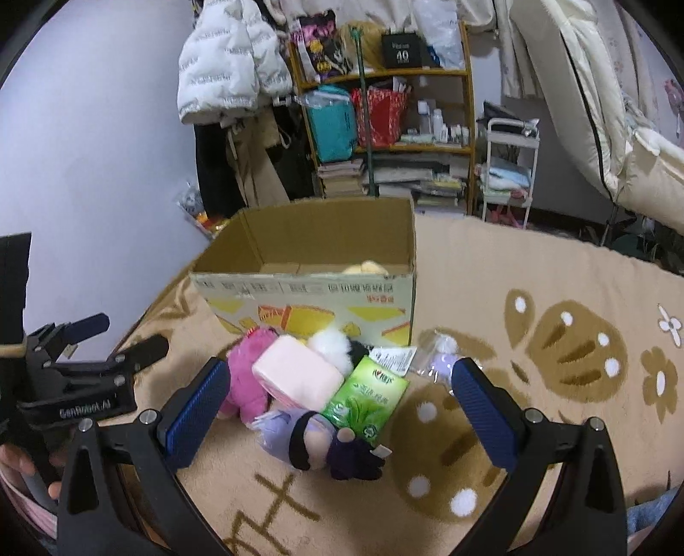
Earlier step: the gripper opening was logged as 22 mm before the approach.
Which is the more distant of the glossy green plastic packet at 364,396 and the nappy carpet at 535,274? -> The nappy carpet is more distant.
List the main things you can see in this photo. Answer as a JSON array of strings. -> ["open cardboard box", "plush toys", "green packet", "beige patterned blanket or carpet", "wooden shelf", "white puffer jacket", "white rolling cart", "gripper jaws"]
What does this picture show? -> A gripper reaches toward a pile of plush toys and a green packet in front of an open cardboard box on a beige patterned surface, with a cluttered shelf and hanging clothes behind.
Guess how far the spot at 214,352 is from the lens. Report lengths in cm. -> Estimated at 32.4 cm.
Straight-line distance, the nappy carpet at 535,274 to the spot at 123,229 (cm)? -> Best guess: 137.1 cm.
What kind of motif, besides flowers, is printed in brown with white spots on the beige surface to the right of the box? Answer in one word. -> Butterfly
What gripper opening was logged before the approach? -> The logged gripper opening was 22 mm.
distance the spot at 282,102 and the glossy green plastic packet at 364,396
Report lengths in cm. -> The distance is about 106.6 cm.
